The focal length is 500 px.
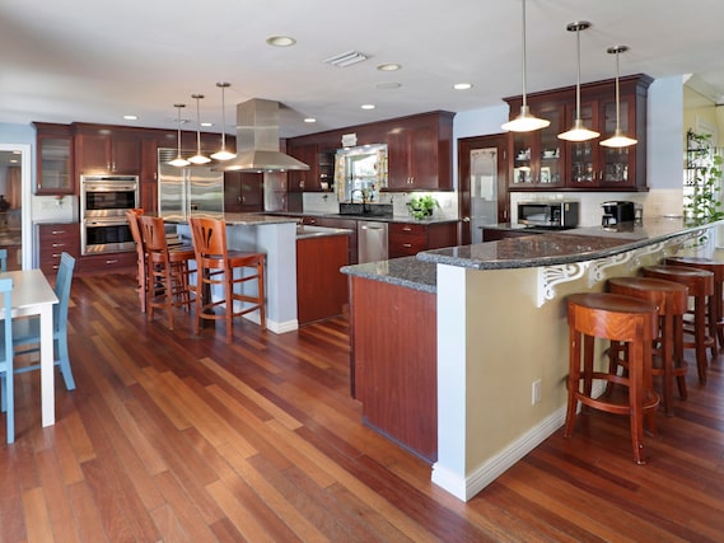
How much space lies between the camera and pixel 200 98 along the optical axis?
5441 millimetres

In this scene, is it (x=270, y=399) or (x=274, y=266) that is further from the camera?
(x=274, y=266)

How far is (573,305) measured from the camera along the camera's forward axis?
250 cm

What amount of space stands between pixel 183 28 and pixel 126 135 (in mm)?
5163

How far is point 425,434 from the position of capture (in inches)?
91.4

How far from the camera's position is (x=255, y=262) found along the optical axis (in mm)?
4493

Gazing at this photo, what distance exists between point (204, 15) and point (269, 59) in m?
0.95

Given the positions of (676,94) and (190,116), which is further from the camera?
(190,116)

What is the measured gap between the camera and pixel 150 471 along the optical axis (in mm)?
2248

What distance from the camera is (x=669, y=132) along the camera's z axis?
483 cm

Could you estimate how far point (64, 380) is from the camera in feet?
10.8

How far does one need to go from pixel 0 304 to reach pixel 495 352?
247cm

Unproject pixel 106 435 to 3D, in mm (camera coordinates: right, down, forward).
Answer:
(-1343, 861, 2576)

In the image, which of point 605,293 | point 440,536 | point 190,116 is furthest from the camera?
point 190,116

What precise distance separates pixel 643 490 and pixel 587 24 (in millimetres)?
2828

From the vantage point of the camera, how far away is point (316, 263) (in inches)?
189

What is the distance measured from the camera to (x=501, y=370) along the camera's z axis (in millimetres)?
2250

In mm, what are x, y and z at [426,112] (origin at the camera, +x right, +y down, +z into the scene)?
(855, -2105, 6626)

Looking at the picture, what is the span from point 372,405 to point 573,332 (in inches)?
42.5

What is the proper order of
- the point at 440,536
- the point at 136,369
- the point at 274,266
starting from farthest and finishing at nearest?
the point at 274,266, the point at 136,369, the point at 440,536

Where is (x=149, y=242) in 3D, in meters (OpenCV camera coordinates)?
(-2.09, -0.29, 4.84)

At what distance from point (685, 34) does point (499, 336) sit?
2894 millimetres

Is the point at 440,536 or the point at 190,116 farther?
the point at 190,116
